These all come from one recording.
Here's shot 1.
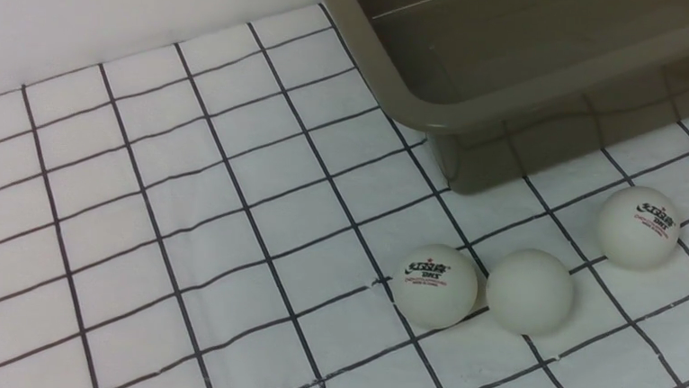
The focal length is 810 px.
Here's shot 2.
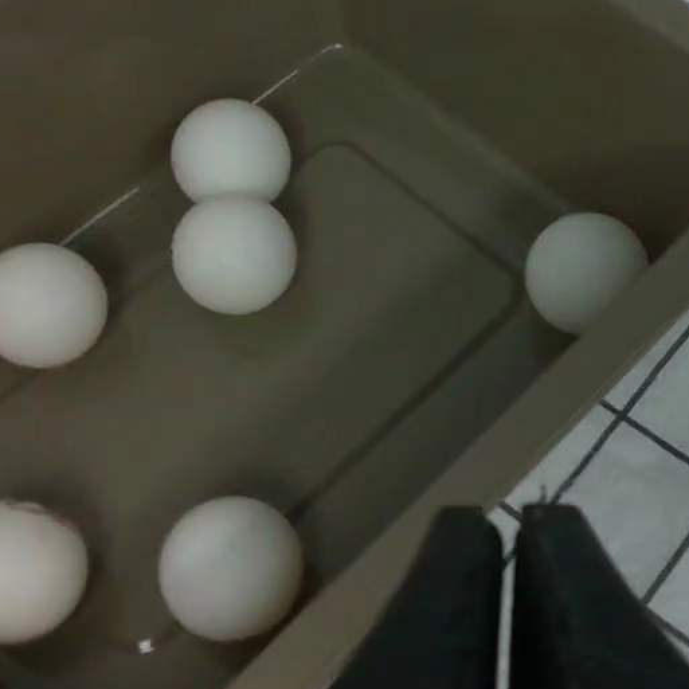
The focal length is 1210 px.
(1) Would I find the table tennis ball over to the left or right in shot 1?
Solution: right
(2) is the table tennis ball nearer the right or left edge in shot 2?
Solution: left
